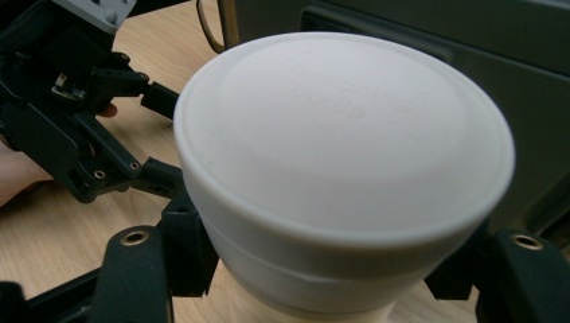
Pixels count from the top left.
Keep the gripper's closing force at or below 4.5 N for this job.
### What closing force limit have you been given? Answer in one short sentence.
The closing force limit is 4.5 N.

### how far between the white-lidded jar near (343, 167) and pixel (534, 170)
0.098 meters.

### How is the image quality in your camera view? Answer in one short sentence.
The image is rather soft and grainy, with dim, uneven lighting.

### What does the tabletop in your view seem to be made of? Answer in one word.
Wood

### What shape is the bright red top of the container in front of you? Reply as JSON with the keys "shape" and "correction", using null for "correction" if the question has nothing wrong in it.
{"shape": "round", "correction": "The top of the container is white, not bright red."}

